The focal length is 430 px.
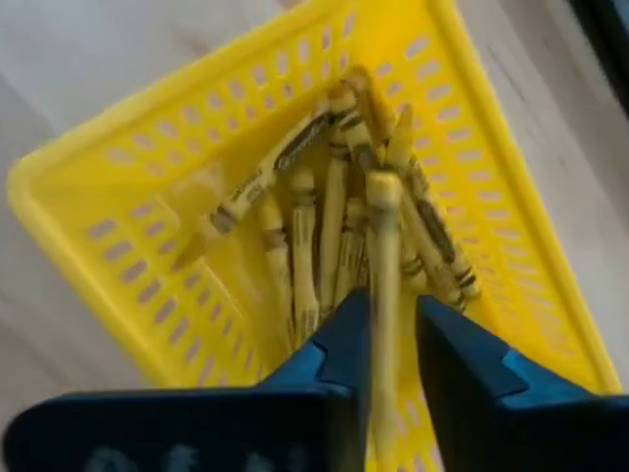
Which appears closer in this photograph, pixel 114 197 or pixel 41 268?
pixel 114 197

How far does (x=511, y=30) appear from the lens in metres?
0.161

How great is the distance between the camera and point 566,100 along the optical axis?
0.167 metres

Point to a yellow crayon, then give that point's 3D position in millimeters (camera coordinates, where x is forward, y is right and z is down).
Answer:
(384, 249), at (143, 24, 5)

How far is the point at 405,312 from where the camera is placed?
170 mm

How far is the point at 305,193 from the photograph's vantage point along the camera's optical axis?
0.152 metres

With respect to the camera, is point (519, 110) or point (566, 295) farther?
point (519, 110)

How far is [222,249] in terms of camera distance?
6.21 inches

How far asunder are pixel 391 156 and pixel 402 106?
0.017 metres

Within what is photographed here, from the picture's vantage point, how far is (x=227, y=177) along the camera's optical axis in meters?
0.154

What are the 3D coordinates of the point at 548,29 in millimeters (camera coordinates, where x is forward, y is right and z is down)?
(161, 95, -84)

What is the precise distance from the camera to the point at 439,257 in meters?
0.163

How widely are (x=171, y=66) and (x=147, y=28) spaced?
0.014 m

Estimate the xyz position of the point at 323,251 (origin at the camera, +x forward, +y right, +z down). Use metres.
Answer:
(0.155, 0.004, 0.005)

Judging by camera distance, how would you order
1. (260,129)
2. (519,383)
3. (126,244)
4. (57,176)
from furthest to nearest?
(260,129) > (126,244) > (57,176) > (519,383)

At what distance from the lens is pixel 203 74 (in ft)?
0.329

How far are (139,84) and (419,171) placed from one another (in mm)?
103

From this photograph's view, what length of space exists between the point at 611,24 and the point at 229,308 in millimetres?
184
